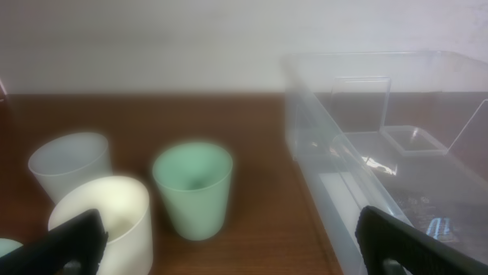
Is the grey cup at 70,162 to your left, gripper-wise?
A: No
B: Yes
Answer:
B
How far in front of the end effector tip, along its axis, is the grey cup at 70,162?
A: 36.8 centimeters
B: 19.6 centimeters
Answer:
B
